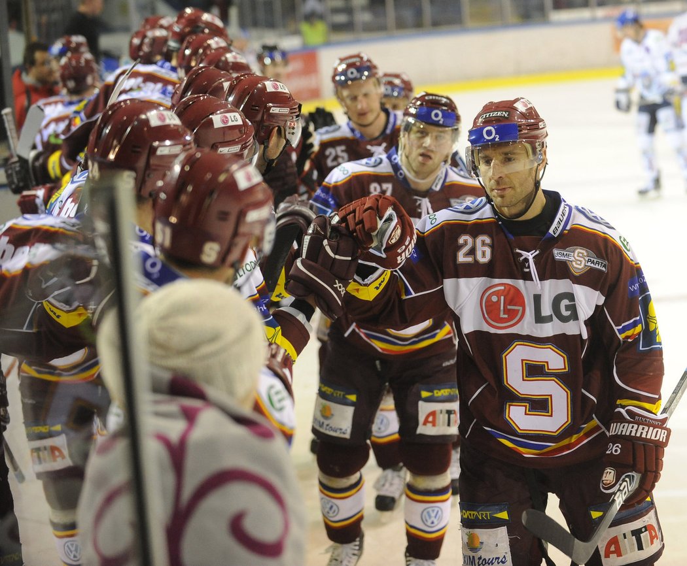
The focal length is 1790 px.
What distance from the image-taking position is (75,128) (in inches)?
316

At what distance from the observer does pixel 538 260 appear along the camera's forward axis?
4.14 m

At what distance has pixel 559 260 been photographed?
410 centimetres

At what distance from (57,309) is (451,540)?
2863 millimetres

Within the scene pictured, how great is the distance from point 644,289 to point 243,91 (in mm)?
1786

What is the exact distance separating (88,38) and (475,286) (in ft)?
36.9

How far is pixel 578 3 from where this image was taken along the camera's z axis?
106ft

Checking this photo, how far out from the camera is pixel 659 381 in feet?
13.5

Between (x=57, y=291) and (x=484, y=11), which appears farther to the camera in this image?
(x=484, y=11)

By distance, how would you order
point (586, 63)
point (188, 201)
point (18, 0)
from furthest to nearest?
1. point (586, 63)
2. point (18, 0)
3. point (188, 201)

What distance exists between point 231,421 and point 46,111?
803 centimetres

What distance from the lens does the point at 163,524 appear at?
82.5 inches

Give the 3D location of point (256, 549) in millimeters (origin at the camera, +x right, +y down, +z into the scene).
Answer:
(-102, 314, 2109)

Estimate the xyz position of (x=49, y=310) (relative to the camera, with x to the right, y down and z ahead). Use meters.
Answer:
(-0.60, 0.06, 3.69)

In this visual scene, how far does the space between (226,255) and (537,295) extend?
4.42 ft

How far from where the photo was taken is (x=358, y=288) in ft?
14.3

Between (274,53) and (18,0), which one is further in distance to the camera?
(18,0)

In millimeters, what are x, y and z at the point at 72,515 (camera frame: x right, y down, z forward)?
(-441, 378, 2914)

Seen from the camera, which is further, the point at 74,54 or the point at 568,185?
the point at 568,185

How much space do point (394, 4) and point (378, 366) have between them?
26.9 metres

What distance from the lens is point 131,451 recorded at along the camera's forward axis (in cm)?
197

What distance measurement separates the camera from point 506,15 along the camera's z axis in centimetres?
3222

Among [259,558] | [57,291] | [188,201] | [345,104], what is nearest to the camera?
[259,558]
